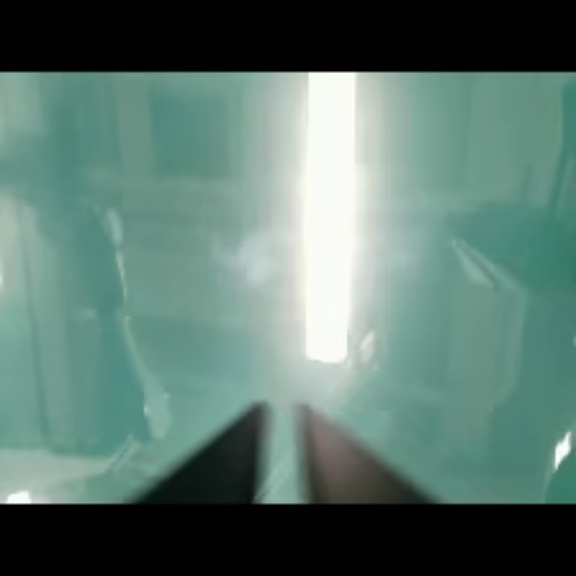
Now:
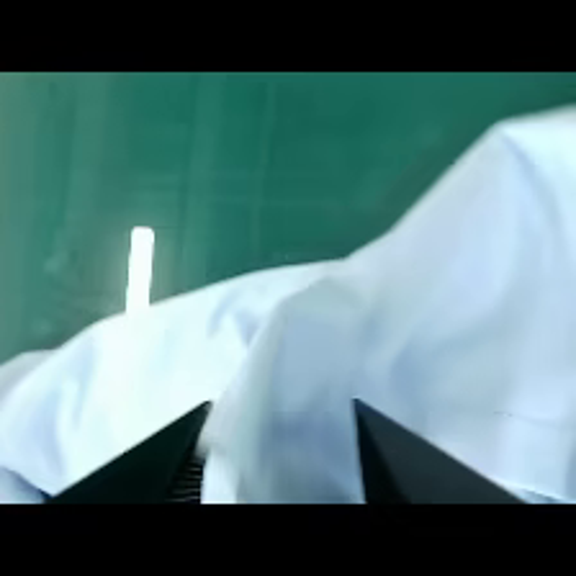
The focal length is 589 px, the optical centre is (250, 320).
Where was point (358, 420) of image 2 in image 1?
on the gripper
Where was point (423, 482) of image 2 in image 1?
on the gripper
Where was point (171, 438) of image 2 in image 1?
on the gripper
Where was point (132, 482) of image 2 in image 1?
on the gripper
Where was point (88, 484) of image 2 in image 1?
on the gripper
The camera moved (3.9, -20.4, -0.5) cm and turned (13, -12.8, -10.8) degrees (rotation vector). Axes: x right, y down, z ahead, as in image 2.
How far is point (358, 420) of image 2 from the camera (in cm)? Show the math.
Match in image 1: it moves with the camera, so can't triangulate
Estimated depth ≈ 14.7 cm
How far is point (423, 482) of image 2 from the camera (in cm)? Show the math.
Match in image 1: it moves with the camera, so can't triangulate
Estimated depth ≈ 11.2 cm
